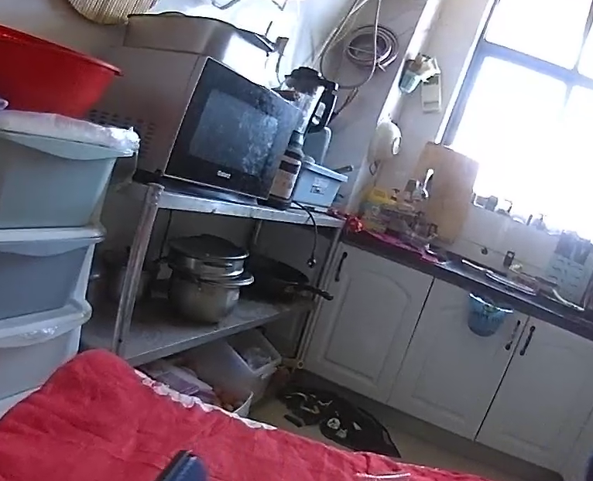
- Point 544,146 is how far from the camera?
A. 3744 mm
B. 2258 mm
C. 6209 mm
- B
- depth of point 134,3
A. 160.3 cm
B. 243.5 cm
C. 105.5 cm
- C
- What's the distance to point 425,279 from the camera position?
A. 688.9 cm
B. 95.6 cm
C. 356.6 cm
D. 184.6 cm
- D
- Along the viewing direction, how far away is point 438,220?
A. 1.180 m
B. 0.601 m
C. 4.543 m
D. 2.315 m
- D
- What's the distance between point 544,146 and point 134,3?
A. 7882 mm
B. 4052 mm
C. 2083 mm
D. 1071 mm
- C
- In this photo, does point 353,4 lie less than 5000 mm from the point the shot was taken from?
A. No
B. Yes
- B
